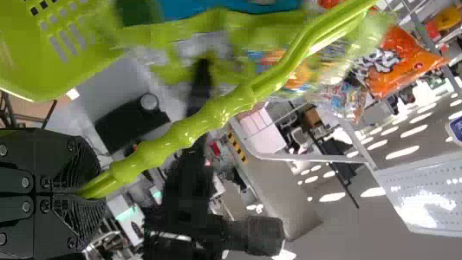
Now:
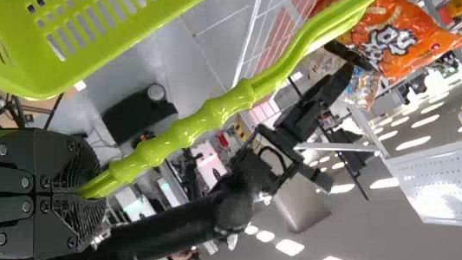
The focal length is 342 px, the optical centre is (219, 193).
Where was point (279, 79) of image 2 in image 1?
moved
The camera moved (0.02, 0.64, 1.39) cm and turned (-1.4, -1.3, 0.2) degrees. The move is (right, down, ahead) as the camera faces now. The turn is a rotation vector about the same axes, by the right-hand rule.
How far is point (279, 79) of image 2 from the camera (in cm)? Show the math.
In image 1: it moved, so can't triangulate
Estimated depth ≈ 18.9 cm
